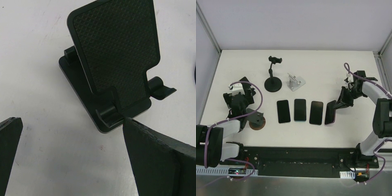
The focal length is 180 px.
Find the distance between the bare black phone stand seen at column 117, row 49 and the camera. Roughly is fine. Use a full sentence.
The distance between the lens and the bare black phone stand seen at column 117, row 49 is 14 cm.
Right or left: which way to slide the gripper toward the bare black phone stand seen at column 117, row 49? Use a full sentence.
Relative to my fingers, the bare black phone stand seen at column 117, row 49 is on my right.
